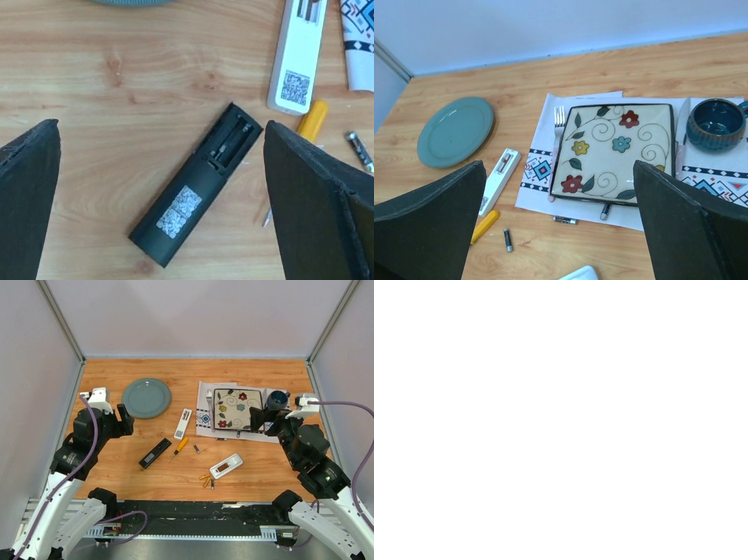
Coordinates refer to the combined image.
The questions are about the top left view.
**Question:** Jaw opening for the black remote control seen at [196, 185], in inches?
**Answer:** 1.5

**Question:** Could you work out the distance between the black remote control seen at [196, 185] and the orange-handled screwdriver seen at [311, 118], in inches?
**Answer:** 5.1

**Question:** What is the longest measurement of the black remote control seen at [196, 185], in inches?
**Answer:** 5.8

